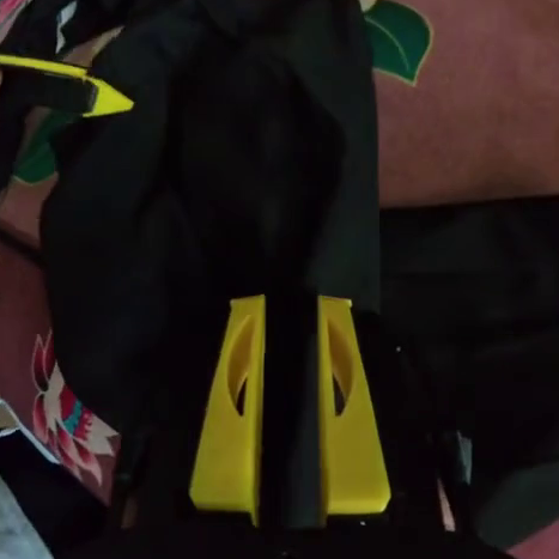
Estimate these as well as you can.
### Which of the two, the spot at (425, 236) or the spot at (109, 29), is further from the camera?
the spot at (109, 29)

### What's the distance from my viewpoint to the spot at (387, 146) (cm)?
24.4 cm

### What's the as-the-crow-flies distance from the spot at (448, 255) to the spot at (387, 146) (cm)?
9.5 cm

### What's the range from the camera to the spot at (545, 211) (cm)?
21.4 cm

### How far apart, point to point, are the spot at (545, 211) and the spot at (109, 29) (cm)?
64.4 cm

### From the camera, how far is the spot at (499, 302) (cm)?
21.5 cm

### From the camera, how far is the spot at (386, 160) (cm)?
24.1 cm

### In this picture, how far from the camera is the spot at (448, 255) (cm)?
23.2 cm

